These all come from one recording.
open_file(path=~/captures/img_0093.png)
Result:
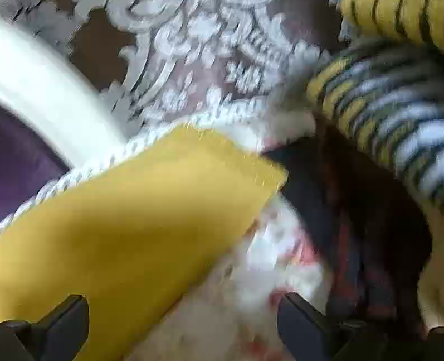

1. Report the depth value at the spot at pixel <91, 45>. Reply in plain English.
The depth is 25.7 cm.
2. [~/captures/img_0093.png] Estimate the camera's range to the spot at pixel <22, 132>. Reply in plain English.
I'd estimate 23.8 cm.
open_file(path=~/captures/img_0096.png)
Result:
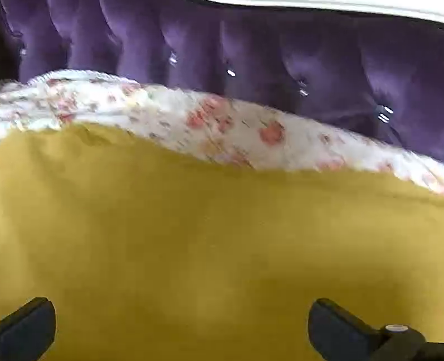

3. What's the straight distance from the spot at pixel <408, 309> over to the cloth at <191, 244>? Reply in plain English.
That's roughly 14.5 cm.
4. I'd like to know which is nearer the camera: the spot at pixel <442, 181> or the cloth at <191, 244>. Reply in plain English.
The cloth at <191, 244> is the nearer one.
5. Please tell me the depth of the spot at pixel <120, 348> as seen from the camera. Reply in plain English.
Depth: 19.3 cm.
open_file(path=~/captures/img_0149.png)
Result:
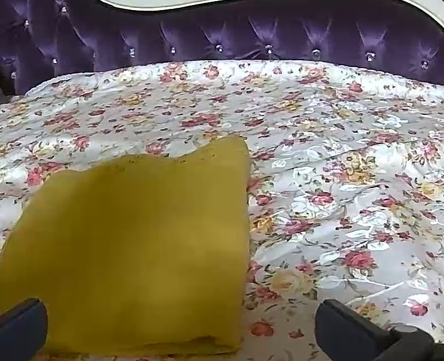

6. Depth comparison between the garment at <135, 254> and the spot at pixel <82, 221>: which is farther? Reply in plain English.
The spot at pixel <82, 221>, it's more distant.
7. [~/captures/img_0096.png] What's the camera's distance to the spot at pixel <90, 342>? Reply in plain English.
Roughly 19.4 cm from the viewpoint.
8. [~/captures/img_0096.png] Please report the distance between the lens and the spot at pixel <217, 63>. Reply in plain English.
Roughly 50.9 cm from the viewpoint.
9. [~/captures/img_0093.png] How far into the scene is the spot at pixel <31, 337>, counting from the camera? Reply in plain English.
9.3 cm from the camera.
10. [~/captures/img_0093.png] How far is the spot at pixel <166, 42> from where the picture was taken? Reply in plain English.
Maybe 26.7 cm.
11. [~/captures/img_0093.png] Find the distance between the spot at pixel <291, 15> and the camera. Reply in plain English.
Close to 26.7 cm.
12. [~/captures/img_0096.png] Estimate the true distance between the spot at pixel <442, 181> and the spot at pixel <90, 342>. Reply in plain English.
Approximately 31.4 cm.
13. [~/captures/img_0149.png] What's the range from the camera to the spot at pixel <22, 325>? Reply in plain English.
Estimated at 10.3 cm.
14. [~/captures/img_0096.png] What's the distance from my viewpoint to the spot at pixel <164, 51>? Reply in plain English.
It's about 54.6 cm away.
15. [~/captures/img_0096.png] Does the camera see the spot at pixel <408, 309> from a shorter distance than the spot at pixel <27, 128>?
Yes.
